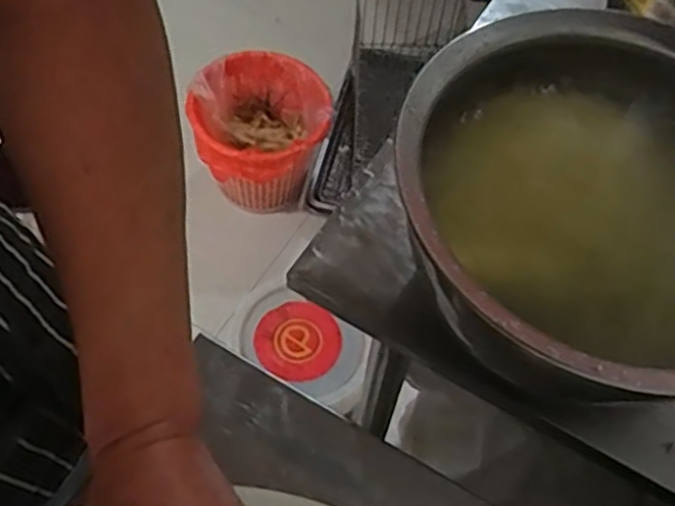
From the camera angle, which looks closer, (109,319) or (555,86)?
(109,319)

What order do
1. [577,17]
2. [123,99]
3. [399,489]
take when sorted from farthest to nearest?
[577,17] > [399,489] > [123,99]

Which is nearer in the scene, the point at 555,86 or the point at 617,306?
the point at 617,306

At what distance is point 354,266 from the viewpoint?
0.583m

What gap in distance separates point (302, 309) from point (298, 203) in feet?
1.255

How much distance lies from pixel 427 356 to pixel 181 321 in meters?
0.254

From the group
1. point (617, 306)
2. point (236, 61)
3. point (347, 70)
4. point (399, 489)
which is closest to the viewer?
point (399, 489)

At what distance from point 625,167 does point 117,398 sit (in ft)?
1.232

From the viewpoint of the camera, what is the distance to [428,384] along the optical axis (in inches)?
32.64

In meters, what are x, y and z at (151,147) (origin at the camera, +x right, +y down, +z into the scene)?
(-0.086, -0.049, 0.337)

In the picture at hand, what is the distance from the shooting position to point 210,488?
341 mm

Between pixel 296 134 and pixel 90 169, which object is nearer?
pixel 90 169

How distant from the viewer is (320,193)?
1.549m

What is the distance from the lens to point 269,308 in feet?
3.899

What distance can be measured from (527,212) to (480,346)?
97 millimetres

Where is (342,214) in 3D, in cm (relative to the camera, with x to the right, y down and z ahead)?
(0.4, -3.2, 61.3)

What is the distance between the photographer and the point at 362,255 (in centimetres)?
58.9

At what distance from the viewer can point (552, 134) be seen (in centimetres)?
52.2

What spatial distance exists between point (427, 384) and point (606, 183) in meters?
0.385

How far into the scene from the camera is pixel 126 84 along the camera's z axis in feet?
1.065

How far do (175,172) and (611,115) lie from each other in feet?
1.112

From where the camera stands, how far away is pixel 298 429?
433 mm

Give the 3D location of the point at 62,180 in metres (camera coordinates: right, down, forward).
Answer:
(-0.126, -0.033, 0.335)
